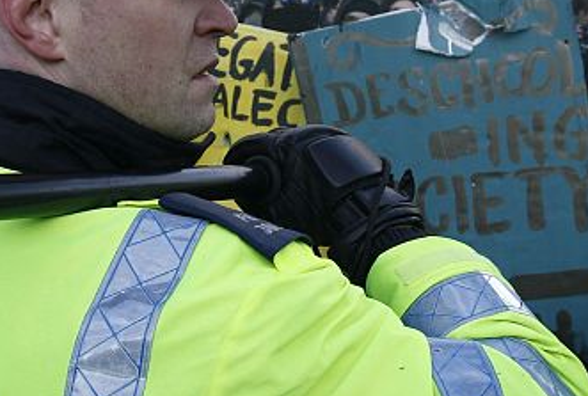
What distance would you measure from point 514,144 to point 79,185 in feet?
7.89

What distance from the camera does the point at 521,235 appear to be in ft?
10.1

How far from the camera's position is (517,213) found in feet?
10.1

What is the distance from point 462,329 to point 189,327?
339mm

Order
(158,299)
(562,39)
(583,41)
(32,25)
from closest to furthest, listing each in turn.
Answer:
(158,299) → (32,25) → (562,39) → (583,41)

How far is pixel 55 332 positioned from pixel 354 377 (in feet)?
0.96

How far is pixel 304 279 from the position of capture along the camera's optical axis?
0.87 meters

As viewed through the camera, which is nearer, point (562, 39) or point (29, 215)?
point (29, 215)

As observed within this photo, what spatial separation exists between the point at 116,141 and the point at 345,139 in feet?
1.10

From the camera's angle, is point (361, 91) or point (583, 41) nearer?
point (361, 91)

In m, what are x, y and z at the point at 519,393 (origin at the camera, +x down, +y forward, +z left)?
(0.20, 0.95, -0.23)

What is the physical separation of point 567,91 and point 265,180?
6.91 ft

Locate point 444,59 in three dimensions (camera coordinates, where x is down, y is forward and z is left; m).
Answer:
(-0.48, 3.08, -0.51)

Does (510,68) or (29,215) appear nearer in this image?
(29,215)

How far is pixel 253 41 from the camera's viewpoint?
11.1 ft

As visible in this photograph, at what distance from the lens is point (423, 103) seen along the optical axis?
3.10m

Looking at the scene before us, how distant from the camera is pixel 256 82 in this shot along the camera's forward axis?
133 inches

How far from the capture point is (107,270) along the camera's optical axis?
86 centimetres

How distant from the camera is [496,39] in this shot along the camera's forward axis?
3072 mm

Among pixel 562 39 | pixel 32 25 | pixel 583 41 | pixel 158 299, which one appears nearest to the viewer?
pixel 158 299

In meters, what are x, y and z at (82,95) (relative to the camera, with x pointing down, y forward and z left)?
(-0.12, 1.00, 0.24)

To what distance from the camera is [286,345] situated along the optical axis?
0.83 metres

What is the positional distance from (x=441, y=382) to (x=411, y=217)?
0.94 feet
